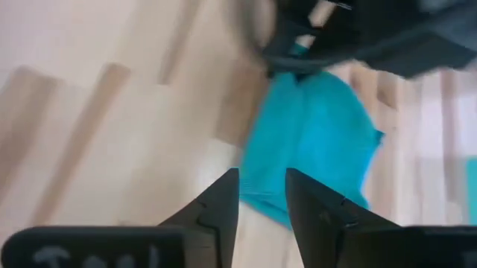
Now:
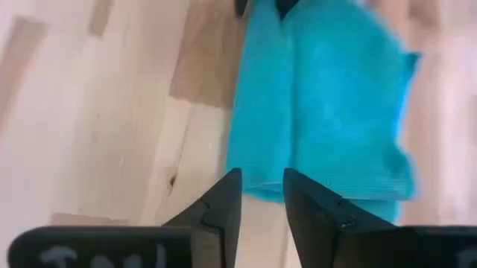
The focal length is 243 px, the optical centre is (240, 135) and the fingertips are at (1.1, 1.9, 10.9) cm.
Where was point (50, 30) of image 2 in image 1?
[132, 75]
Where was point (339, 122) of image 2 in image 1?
[322, 167]
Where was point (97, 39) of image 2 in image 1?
[165, 87]
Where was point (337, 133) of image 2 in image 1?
[320, 175]
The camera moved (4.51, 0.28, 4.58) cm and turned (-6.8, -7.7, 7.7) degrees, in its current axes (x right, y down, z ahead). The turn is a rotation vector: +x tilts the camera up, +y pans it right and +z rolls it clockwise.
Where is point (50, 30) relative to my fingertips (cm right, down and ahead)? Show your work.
Same point in image 1: (132, 75)
Lens distortion: small
Without the rotation = (132, 75) rotated by (6.8, 7.7, -7.7) degrees = (158, 60)
Disparity in x = 158 - 50 = 108 px
Pixels from centre = 158 - 240 = -82 px
Depth = (focal length · move right - pixels from centre · move ahead) / disparity = (243 · 4.51 - (-82) · 4.58) / 108 = (1095.93 - (-375.56)) / 108 = 1471.49 / 108 = 13.6 cm
Right of the camera ≈ -10.8 cm
Down from the camera ≈ -6.0 cm
Offset = (right, down, depth) - fingertips = (-10.8, -6.0, 13.6) - (1.1, 1.9, 10.9) = (-11.9, -7.9, 2.7) cm
Between the fingers? no
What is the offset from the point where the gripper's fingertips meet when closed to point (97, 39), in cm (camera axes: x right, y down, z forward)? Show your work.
Same point in image 1: (165, 87)
Lens distortion: small
Without the rotation = (165, 87) rotated by (6.8, 7.7, -7.7) degrees = (190, 67)
Disparity in x = 190 - 97 = 93 px
Pixels from centre = 190 - 240 = -50 px
Depth = (focal length · move right - pixels from centre · move ahead) / disparity = (243 · 4.51 - (-50) · 4.58) / 93 = (1095.93 - (-229)) / 93 = 1324.93 / 93 = 14.2 cm
Right of the camera = (x - centre x) · depth / focal length = (97 - 240) · 14.2 / 243 = -8.4 cm
Down from the camera = (y - centre y) · depth / focal length = (39 - 135) · 14.2 / 243 = -5.6 cm
Offset = (right, down, depth) - fingertips = (-8.4, -5.6, 14.2) - (1.1, 1.9, 10.9) = (-9.5, -7.5, 3.3) cm
Between the fingers? no
